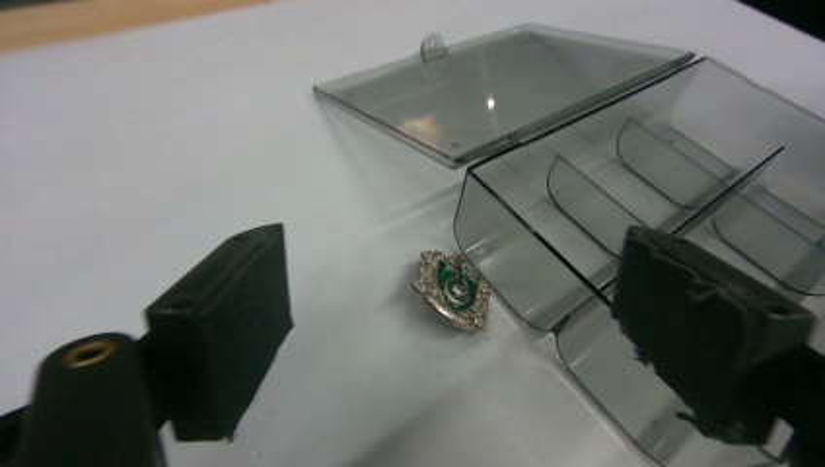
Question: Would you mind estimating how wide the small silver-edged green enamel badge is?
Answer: Close to 0.038 m.

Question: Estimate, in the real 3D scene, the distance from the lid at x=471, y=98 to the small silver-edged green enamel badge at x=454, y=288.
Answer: approx 0.143 m

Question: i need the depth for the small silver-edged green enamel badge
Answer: About 0.164 m from the camera.

